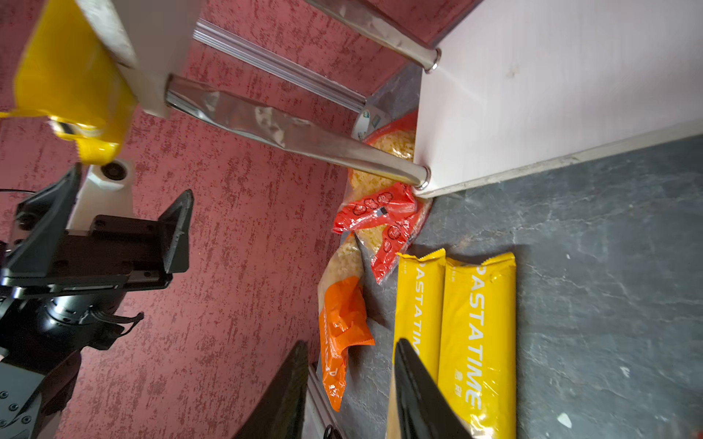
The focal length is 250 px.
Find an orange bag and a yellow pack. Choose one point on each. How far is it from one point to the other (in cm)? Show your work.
Orange bag: pixel (345, 331), depth: about 40.2 cm
Yellow pack: pixel (477, 357), depth: about 24.3 cm
Gap across the image: about 13.9 cm
Depth gap = 40.2 - 24.3 = 15.9 cm
Total distance = sqrt(gap across the image^2 + depth gap^2) = sqrt(13.9^2 + 15.9^2) = 21.1 cm
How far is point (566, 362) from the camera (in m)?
0.202
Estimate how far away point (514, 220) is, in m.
0.264
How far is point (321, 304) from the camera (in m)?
0.548
